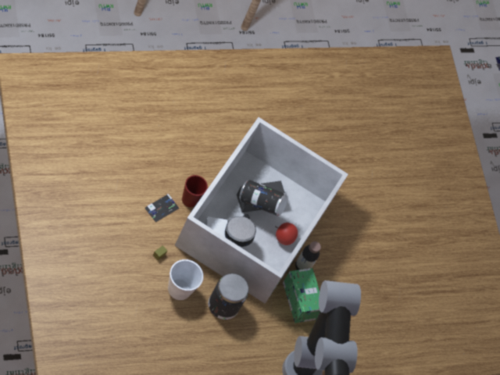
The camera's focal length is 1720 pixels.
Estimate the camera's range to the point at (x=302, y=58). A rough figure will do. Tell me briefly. Depth: 520cm.
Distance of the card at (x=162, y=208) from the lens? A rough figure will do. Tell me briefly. It's roughly 484cm from the lens.
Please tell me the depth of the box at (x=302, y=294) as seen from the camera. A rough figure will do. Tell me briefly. The camera is 473cm from the box at (x=302, y=294).
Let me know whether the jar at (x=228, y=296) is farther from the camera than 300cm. Yes
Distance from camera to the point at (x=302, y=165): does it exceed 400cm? Yes
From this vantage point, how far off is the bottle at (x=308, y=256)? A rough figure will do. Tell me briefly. I'd estimate 477cm.
